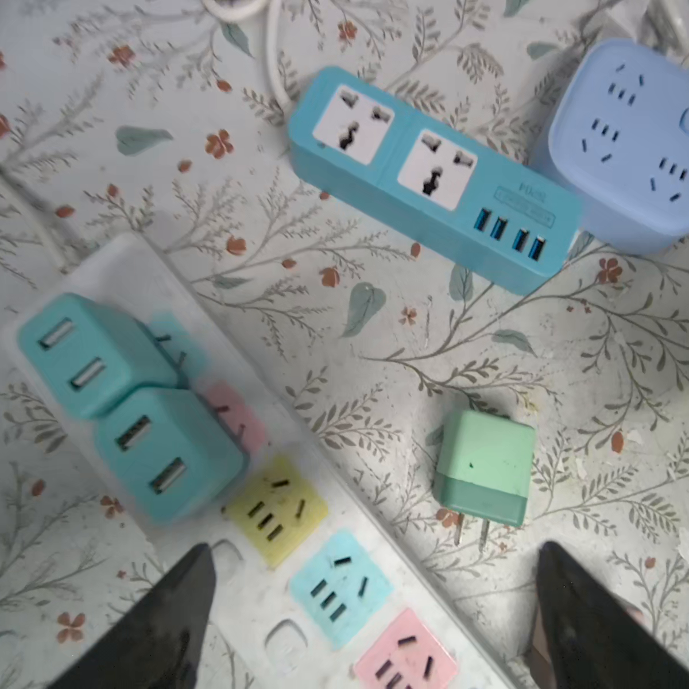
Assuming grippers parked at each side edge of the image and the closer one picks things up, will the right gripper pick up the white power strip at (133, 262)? no
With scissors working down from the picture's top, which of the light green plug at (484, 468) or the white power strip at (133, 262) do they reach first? the white power strip
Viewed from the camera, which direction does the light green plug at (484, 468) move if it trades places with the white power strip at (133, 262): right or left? left
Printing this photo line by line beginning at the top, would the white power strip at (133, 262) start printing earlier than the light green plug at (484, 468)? yes
